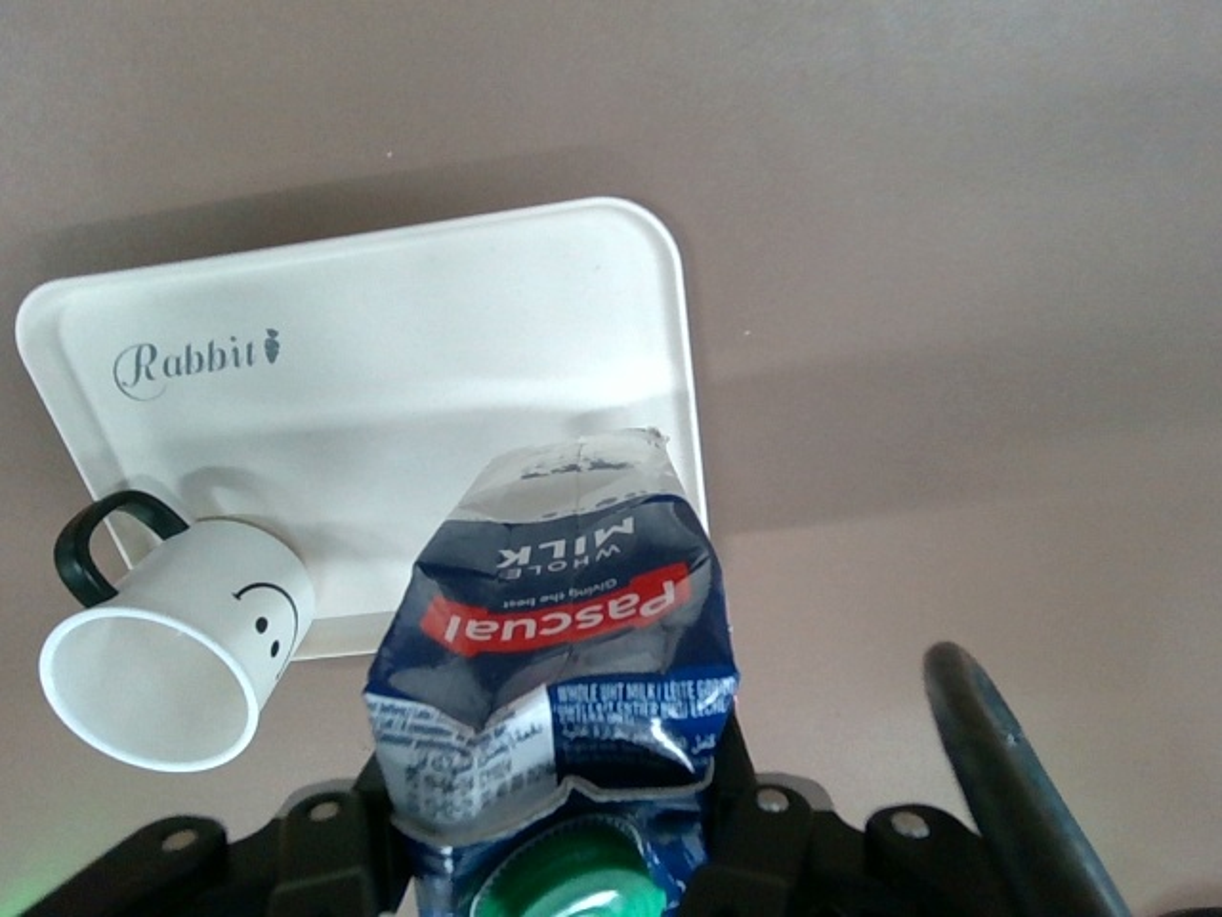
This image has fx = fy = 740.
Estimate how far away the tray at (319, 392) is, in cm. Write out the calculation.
True size ≈ 31.1 cm
Edge pixels: (86, 486), (694, 392)
Size in the image = √((694 - 86)² + (486 - 392)²) = 615 px
Depth = focal length · true size / size in the image = 740 · 31.1 / 615 = 37.4 cm
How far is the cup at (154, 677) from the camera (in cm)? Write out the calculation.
True size ≈ 11.8 cm
Edge pixels: (129, 763), (202, 520)
Size in the image = √((202 - 129)² + (763 - 520)²) = 254 px
Depth = focal length · true size / size in the image = 740 · 11.8 / 254 = 34.4 cm
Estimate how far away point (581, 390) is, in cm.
35.3
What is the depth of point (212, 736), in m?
0.350
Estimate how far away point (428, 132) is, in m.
0.310
